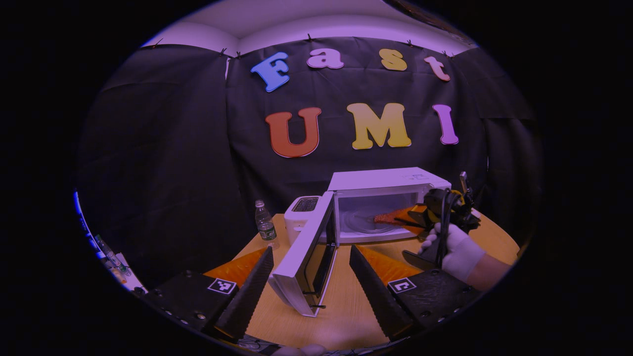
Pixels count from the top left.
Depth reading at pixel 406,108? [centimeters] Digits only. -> 70.9
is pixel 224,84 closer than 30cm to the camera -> nope
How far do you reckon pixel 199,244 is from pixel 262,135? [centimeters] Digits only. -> 75.8
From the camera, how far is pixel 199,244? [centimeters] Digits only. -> 60.6
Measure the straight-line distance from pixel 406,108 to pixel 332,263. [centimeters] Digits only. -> 94.0
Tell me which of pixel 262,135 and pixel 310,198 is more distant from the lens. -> pixel 262,135
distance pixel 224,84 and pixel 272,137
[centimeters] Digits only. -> 52.2
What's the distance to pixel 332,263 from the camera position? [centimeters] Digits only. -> 42.4
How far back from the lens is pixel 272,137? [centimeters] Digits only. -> 79.5
